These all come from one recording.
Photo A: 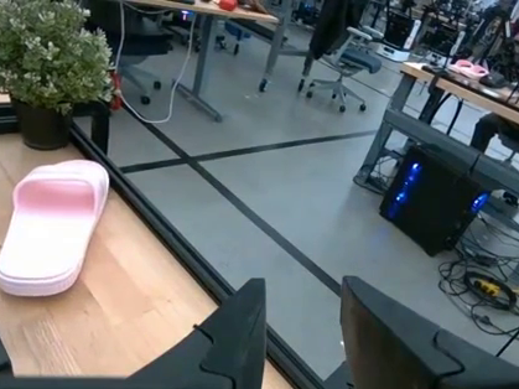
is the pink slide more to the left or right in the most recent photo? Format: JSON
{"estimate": "left"}
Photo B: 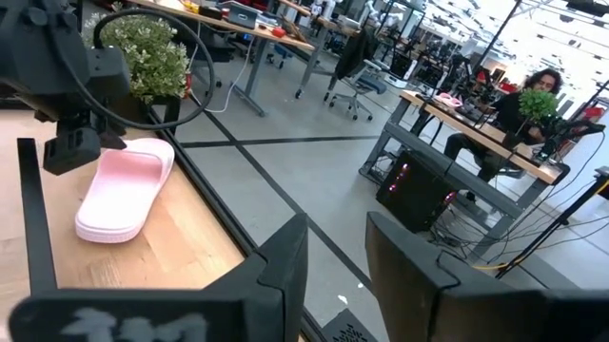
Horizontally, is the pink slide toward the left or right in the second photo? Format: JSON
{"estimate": "left"}
